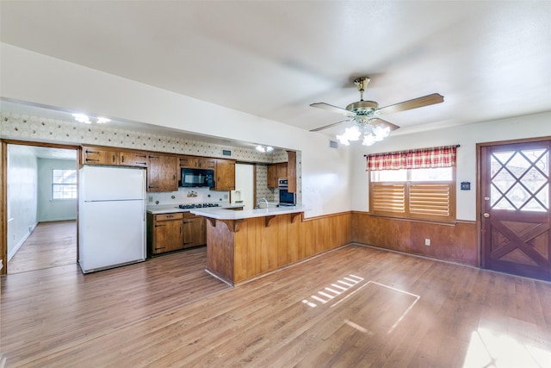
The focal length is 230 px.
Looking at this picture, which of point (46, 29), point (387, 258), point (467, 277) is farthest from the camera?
point (387, 258)

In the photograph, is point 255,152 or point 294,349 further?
point 255,152

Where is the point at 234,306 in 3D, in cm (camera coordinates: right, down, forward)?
(-49, 147, 275)

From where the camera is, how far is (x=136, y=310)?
2.63 meters

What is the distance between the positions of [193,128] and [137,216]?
2.36 metres

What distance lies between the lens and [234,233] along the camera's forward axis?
332cm

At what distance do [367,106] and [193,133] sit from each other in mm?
2099

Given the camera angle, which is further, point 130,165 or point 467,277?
point 130,165

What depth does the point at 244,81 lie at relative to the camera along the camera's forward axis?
247cm

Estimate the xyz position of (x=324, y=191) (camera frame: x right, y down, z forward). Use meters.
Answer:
(1.05, 0.17, 4.93)

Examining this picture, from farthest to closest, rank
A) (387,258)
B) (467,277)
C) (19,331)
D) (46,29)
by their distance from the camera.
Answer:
(387,258)
(467,277)
(19,331)
(46,29)

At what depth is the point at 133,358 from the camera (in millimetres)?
1907

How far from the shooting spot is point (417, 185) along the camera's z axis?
466cm

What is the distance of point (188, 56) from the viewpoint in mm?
2010

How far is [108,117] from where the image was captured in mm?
2346

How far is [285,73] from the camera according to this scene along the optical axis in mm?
2291

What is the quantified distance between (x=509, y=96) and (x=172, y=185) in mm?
5780

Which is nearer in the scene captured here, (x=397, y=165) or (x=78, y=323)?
(x=78, y=323)

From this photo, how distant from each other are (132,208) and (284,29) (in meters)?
3.98

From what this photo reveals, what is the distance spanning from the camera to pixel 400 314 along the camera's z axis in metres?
2.57

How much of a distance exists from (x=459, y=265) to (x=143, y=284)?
17.3 ft

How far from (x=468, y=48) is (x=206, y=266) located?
4315 millimetres

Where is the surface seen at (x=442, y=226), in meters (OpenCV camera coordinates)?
(3.20, 0.81, 4.39)
